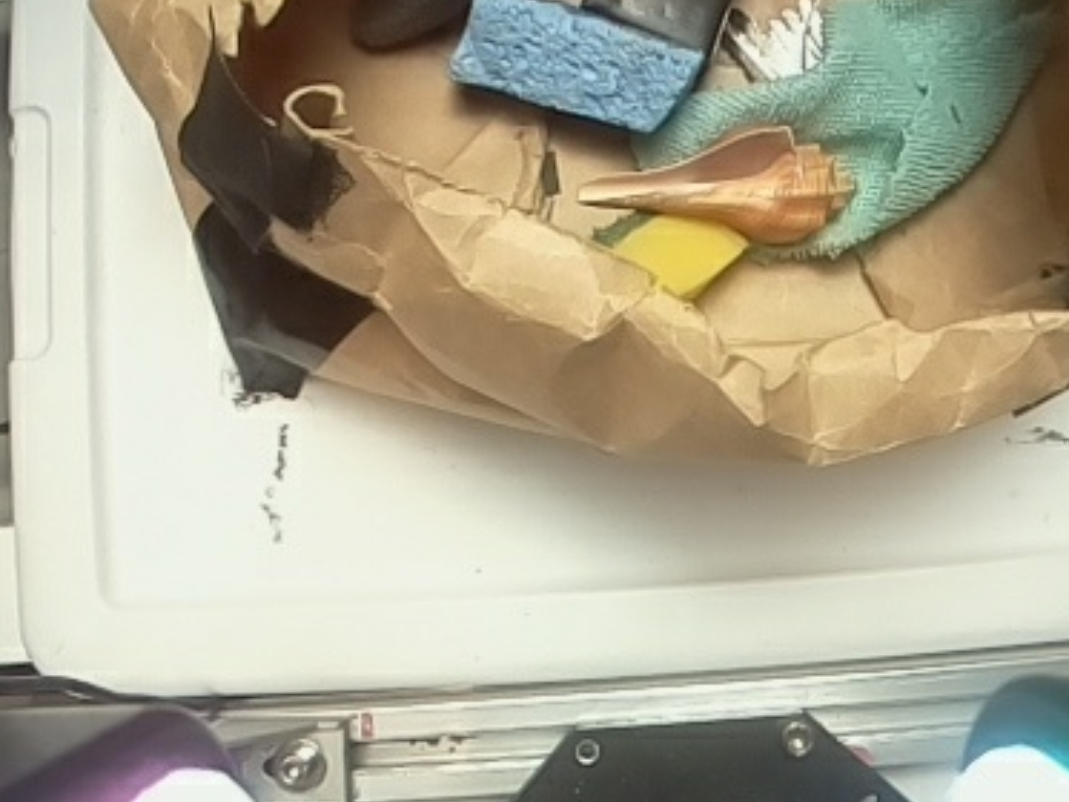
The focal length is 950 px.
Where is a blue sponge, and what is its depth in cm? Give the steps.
Pixel: (548, 52)
Edge pixels: (469, 28), (681, 99)
Size in pixels = sqrt((681 - 469)^2 + (99 - 28)^2) = 224 px
Physical size ≈ 6.3 cm
Distance = focal length * physical size / size in pixels = 950 * 6.3 / 224 = 26.7 cm
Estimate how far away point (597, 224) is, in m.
0.28
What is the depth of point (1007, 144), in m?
0.28
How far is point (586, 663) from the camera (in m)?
0.28
